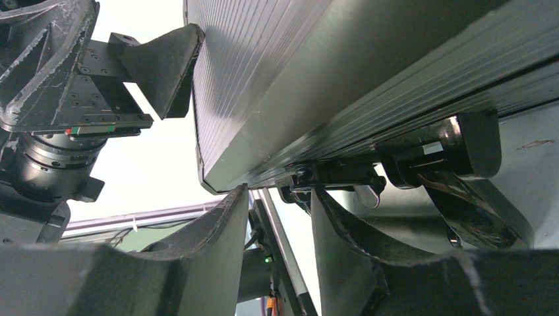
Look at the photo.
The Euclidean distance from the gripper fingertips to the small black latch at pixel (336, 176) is 3.2 cm.
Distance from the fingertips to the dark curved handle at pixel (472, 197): 8.6 cm.
